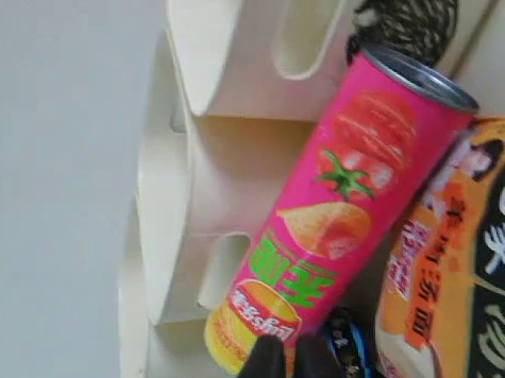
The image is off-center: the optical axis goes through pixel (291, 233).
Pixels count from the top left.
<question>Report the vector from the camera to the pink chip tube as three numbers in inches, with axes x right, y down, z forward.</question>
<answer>1.1, -0.6, 10.8</answer>
